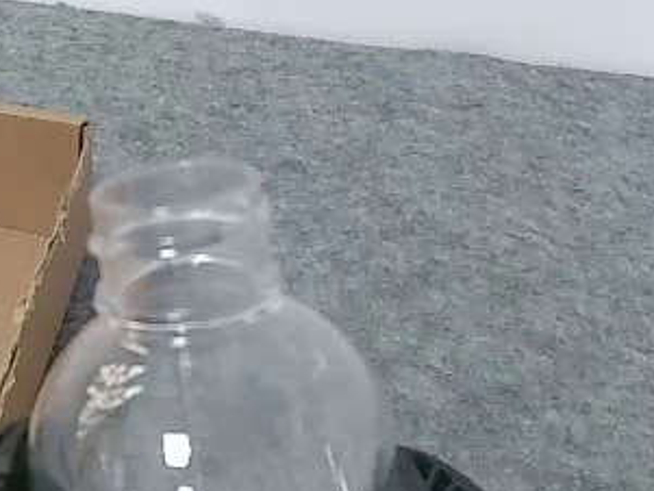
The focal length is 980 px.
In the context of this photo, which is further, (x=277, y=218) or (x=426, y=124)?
(x=426, y=124)

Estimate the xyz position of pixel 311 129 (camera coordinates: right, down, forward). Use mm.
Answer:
(-7, -51, 428)

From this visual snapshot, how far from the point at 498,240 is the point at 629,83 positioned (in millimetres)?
145

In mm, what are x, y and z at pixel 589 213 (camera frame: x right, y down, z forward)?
(107, -13, 415)

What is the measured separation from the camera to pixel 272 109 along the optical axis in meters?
0.43

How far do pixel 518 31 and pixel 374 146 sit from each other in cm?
10.9

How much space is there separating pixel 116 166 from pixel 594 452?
0.680ft

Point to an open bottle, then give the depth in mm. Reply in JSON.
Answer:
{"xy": [207, 389], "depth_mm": 111}

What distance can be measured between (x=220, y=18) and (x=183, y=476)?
0.39 m

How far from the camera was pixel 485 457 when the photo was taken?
31.8cm

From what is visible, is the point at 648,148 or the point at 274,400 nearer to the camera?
the point at 274,400

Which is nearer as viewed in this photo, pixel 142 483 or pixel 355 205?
pixel 142 483

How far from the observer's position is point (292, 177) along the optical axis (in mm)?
402

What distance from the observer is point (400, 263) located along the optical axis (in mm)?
376

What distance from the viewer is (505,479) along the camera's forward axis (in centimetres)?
31.4

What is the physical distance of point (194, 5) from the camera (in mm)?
472

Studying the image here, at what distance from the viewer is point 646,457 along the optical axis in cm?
33.1

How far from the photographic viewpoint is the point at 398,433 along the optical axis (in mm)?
319
